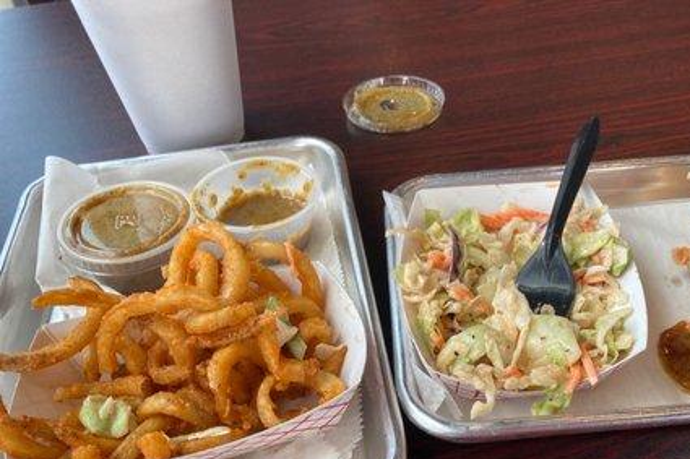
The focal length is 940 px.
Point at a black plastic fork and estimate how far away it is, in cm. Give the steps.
Position in the image: (551, 253)
Endpoints: (536, 310), (593, 117)
Size in the image = √((593 − 536)² + (310 − 117)²) = 201 px
Real size ≈ 10.5 cm
Distance from the camera = focal length × real size / size in the image = 940 × 10.5 / 201 = 49.1 cm
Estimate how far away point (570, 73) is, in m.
0.668
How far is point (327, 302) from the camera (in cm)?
47.2
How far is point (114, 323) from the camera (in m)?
0.433
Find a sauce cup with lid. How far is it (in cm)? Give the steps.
Position in the image: (124, 234)
Endpoints: (62, 260), (189, 205)
Size in the image = √((189 − 62)² + (260 − 205)²) = 138 px
Real size ≈ 7.5 cm
Distance from the camera = focal length × real size / size in the image = 940 × 7.5 / 138 = 51.1 cm
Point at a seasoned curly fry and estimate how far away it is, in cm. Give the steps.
Position in the image: (145, 308)
Endpoints: (96, 343), (197, 289)
Size in the image = √((197 − 96)² + (343 − 289)²) = 115 px
Real size ≈ 5.2 cm
Distance from the camera = focal length × real size / size in the image = 940 × 5.2 / 115 = 42.5 cm
